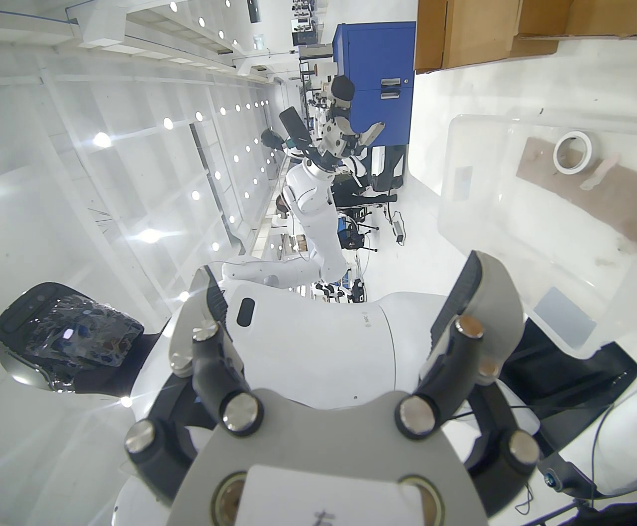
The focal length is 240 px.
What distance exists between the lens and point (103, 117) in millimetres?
3267

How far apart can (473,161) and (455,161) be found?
3.1cm

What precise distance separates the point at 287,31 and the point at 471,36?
7971 millimetres

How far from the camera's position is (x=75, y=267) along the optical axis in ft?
9.163

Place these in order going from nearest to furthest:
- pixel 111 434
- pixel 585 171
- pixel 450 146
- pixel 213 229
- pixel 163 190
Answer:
pixel 585 171 → pixel 450 146 → pixel 111 434 → pixel 163 190 → pixel 213 229

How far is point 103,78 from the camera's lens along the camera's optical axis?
10.633 feet

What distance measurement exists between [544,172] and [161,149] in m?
5.606

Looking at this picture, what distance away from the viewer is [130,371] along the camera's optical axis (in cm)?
41.0

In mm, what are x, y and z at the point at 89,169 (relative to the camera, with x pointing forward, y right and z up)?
(3018, -3264, 1147)

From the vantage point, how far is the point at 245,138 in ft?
23.426

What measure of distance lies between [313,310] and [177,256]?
15.946 ft

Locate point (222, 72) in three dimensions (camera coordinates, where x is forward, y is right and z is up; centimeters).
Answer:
(617.8, -281.3, 487.5)

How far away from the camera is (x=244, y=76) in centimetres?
690.0

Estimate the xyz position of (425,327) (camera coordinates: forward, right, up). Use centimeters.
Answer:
(44.1, 18.6, -13.8)

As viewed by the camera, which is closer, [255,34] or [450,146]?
[450,146]

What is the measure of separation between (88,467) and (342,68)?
4.930 metres

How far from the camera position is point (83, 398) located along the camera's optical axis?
262.1 centimetres

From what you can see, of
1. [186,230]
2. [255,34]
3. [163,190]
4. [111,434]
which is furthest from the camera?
[255,34]

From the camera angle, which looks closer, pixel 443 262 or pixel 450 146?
pixel 450 146

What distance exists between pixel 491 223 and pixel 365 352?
12.88 inches

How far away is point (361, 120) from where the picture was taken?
1.350 meters

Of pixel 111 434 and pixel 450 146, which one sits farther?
pixel 111 434

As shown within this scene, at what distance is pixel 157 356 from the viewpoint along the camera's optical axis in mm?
382
